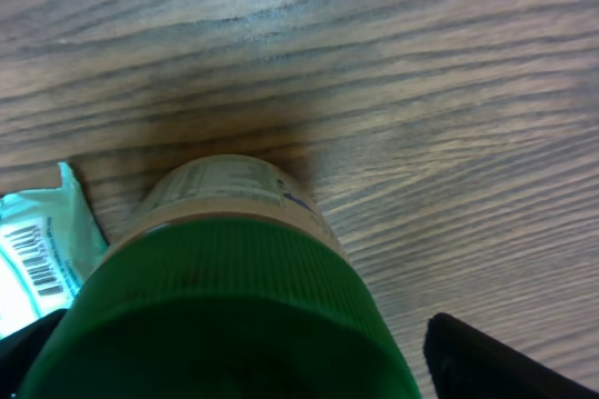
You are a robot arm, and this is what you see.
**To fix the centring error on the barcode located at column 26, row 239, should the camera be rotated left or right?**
Left

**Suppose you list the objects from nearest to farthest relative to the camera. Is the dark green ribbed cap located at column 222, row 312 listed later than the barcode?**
No

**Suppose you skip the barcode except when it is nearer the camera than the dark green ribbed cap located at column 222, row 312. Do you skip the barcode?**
Yes

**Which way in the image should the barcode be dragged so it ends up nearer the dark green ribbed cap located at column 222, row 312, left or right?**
Right

